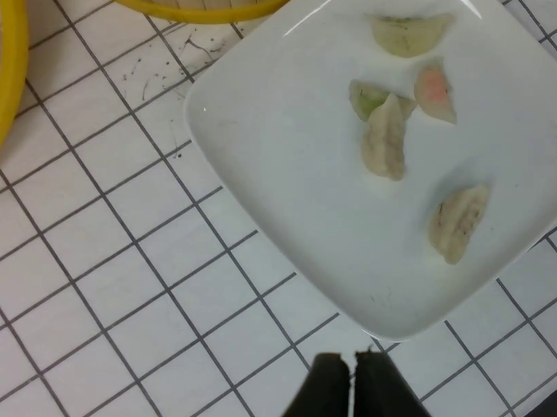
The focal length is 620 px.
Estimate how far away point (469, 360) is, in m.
0.42
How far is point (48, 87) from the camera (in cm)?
42.9
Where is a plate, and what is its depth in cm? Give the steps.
Position in the image: (283, 168)
Edge pixels: (274, 243), (520, 23)
Size in the image = √((520 − 274)² + (243 − 23)²) = 330 px
Physical size ≈ 23.6 cm
Distance = focal length × physical size ÷ size in the image = 620 × 23.6 ÷ 330 = 44.3 cm
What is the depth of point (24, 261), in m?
0.41
